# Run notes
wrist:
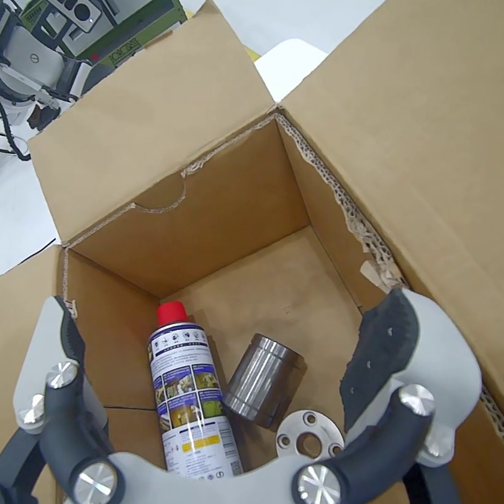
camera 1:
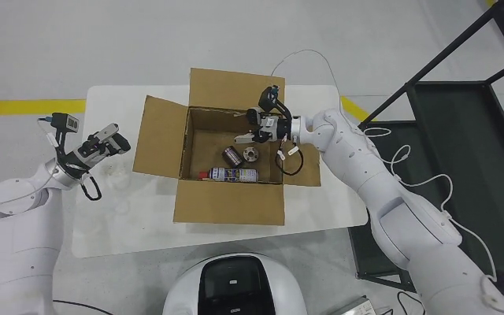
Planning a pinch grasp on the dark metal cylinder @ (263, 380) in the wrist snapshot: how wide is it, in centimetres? 6.2 cm
